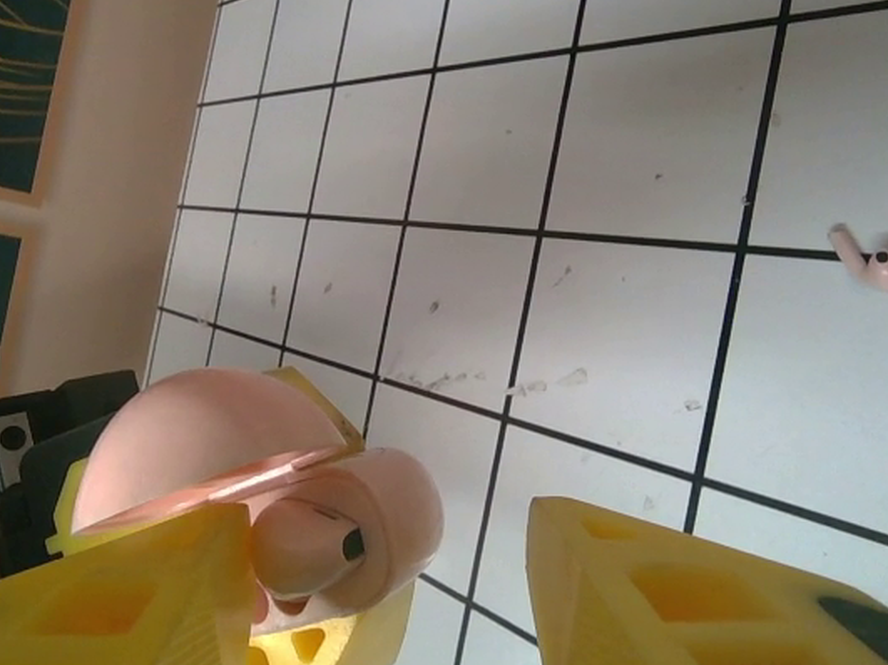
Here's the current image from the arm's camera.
gripper opening for the earbud seen at x=306, y=545 ... 0.014 m
the salmon-pink charging case seen at x=211, y=435 depth (from camera) ... 0.086 m
measured depth of the earbud seen at x=306, y=545 ... 0.086 m
